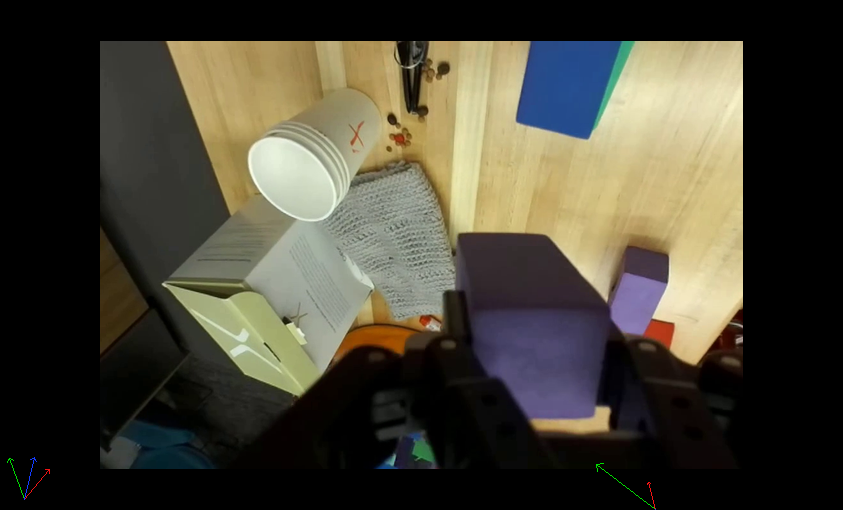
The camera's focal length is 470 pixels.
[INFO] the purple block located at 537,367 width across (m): 0.040
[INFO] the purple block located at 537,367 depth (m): 0.131
